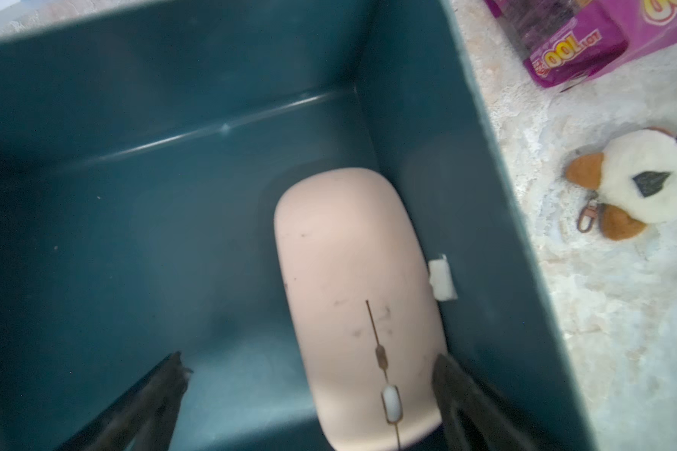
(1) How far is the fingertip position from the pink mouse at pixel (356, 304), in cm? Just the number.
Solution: 2.7
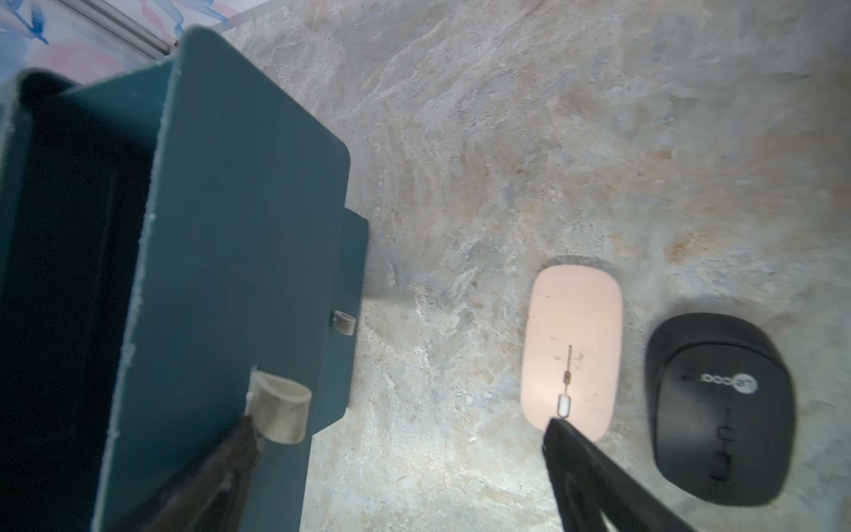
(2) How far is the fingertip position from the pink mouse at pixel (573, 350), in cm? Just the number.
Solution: 15.1
